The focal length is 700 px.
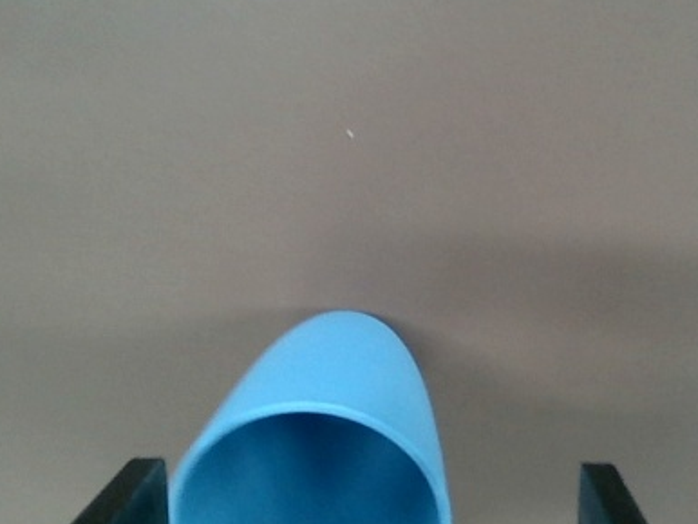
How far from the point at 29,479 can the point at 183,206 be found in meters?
0.144

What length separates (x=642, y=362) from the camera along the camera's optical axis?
28.4 centimetres

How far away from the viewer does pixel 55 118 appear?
28.1cm

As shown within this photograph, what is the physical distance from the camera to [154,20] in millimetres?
267

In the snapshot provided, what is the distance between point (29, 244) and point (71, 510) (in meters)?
0.122

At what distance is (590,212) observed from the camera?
26.9 centimetres

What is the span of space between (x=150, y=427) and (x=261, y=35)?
17.1 centimetres

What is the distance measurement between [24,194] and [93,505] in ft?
0.619

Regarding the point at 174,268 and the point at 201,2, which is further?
the point at 174,268

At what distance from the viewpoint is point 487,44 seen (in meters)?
0.256

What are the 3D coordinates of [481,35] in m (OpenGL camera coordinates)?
(0.050, 0.085, -0.255)

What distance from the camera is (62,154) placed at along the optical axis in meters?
0.284

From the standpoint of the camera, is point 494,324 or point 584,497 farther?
point 494,324

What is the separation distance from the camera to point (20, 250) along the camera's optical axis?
0.975 feet

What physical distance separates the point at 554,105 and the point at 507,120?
0.019 m

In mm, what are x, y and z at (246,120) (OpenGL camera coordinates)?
(-39, 55, -273)

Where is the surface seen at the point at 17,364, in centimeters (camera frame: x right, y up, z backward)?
(-13.8, -4.2, -31.1)

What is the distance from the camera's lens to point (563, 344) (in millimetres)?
285

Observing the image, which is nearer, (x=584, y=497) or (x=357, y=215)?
(x=584, y=497)

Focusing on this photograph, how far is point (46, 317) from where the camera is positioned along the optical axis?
30.4 cm

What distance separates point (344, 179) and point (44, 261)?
0.417 feet

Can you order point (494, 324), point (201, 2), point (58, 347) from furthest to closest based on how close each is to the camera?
point (58, 347), point (494, 324), point (201, 2)

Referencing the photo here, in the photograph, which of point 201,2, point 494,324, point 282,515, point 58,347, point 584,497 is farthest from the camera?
point 58,347
